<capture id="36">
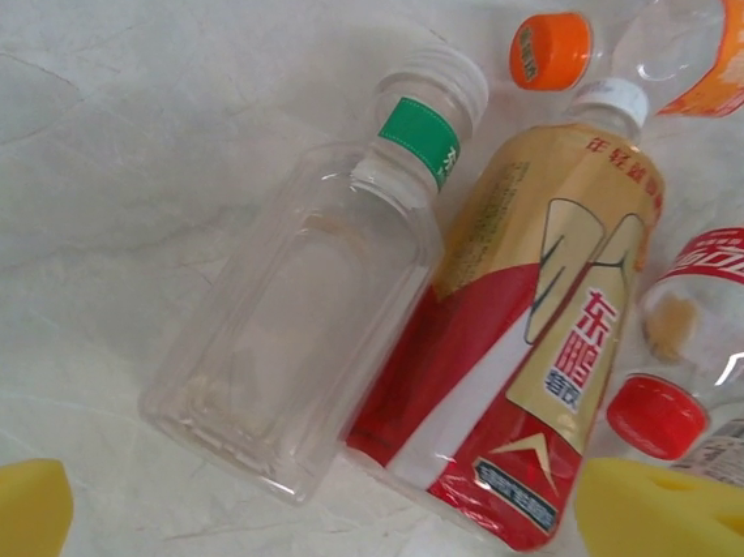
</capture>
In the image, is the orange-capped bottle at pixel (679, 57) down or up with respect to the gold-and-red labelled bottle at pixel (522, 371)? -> Up
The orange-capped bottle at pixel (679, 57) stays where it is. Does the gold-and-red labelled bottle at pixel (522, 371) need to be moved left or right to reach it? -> Right
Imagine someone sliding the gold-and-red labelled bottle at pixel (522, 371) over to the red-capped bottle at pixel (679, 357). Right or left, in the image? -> Right
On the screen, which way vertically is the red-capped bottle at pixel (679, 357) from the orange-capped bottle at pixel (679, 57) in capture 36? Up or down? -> Down
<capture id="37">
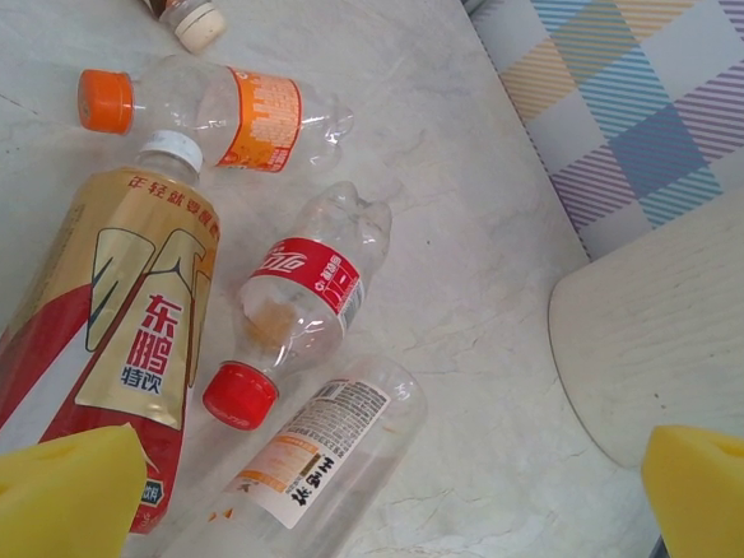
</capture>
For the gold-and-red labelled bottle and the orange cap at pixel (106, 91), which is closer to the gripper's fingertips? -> The gold-and-red labelled bottle
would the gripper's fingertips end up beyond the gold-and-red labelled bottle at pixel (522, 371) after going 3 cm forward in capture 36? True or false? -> False
